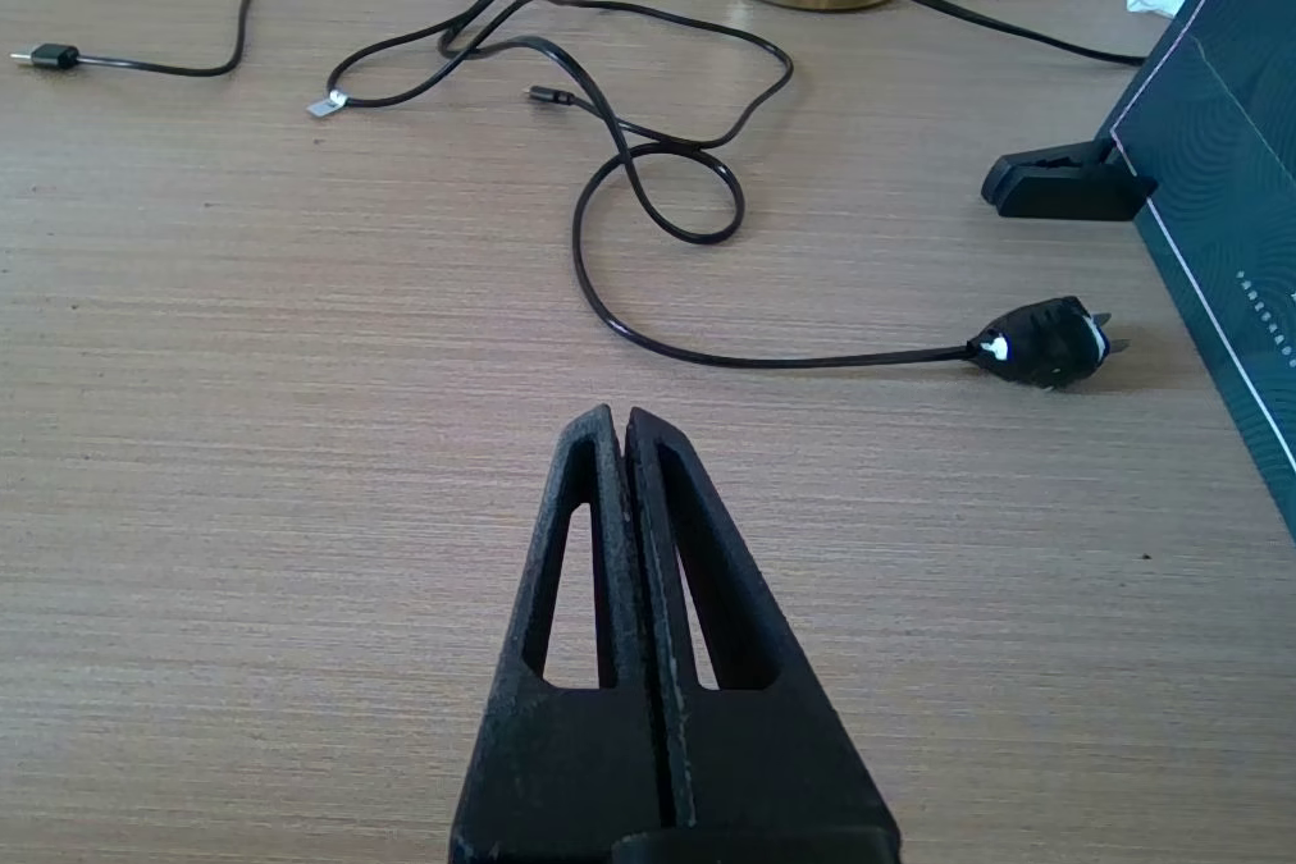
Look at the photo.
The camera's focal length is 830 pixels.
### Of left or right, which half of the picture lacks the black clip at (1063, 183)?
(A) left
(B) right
A

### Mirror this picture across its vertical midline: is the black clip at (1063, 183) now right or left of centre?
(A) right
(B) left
B

